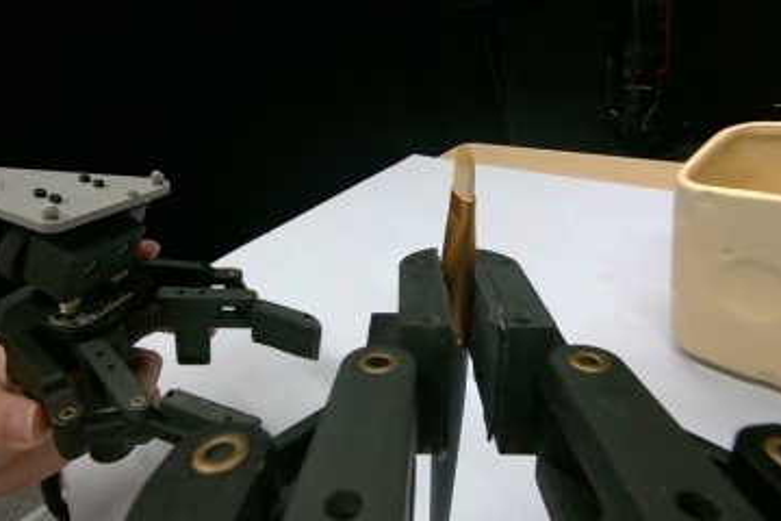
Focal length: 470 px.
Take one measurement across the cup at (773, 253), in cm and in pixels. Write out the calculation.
Physical span ≈ 13.3 cm
Endpoints: (773, 122), (773, 385)
Apparent span = 385 − 122 = 263 px
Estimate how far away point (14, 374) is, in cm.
19.6
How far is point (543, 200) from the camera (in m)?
0.47
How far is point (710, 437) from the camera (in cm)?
22.4
